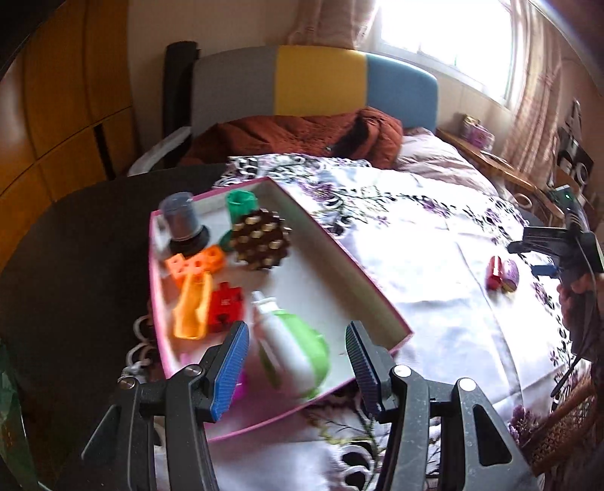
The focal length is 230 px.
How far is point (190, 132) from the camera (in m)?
0.83
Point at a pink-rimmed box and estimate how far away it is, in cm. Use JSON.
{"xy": [377, 298], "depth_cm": 19.9}
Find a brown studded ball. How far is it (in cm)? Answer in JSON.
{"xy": [261, 239], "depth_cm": 22.1}
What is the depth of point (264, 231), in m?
0.22
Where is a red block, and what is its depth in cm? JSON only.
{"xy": [226, 306], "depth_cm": 19.7}
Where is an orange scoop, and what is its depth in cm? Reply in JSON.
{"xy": [192, 310], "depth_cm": 18.9}
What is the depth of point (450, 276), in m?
0.26
